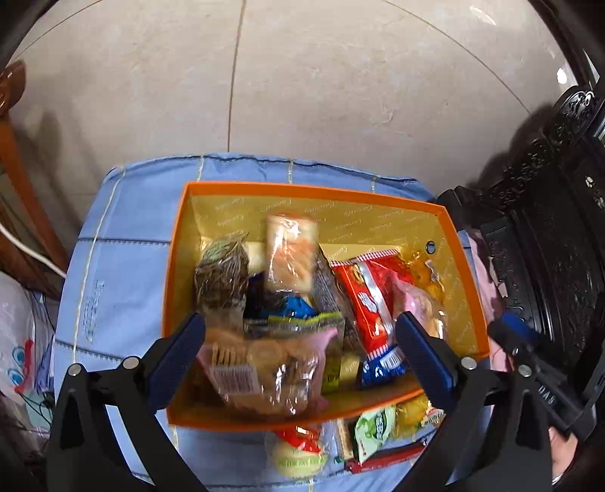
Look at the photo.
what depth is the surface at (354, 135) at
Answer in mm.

Approximately 329 millimeters.

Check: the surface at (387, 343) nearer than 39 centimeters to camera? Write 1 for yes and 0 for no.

1

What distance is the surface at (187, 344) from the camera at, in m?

It's roughly 0.087 meters from the lens.

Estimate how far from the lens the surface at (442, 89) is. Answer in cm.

Somewhere near 23.6 centimeters.

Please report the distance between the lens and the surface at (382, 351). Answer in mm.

Around 207 millimeters.

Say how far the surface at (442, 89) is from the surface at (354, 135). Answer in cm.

The distance is about 16.8 centimeters.

